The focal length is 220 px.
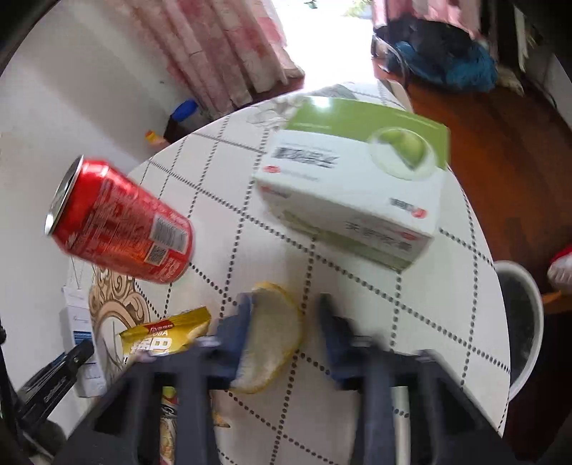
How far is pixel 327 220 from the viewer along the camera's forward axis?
102 millimetres

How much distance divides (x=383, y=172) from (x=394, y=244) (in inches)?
1.25

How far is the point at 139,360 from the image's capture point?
0.210 ft

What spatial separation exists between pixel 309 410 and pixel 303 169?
5.34 inches

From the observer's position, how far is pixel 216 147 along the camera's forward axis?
202 millimetres

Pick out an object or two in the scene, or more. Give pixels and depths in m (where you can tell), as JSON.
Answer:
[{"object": "red can", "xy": [118, 224], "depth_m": 0.099}, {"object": "pale peel", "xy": [272, 343], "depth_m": 0.115}, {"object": "green-and-white box", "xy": [358, 182], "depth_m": 0.083}, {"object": "yellow snack bag", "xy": [166, 340], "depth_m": 0.119}, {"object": "white bin", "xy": [533, 322]}, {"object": "table", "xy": [429, 322], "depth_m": 0.104}]

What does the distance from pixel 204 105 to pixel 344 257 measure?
985mm

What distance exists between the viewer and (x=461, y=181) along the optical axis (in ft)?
1.698

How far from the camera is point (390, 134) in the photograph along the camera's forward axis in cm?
8.5

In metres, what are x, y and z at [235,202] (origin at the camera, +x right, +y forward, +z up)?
(-0.039, 0.171, 0.032)

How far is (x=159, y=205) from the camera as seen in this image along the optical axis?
134 millimetres

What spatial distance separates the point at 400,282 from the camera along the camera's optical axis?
0.385 feet

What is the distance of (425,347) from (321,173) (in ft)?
0.372

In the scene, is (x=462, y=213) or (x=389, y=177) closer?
(x=389, y=177)

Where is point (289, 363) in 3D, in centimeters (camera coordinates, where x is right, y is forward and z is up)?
(0.3, 12.1, -7.3)

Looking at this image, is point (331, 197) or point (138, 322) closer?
point (331, 197)

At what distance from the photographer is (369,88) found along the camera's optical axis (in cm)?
17.5

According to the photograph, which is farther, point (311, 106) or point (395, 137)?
point (311, 106)
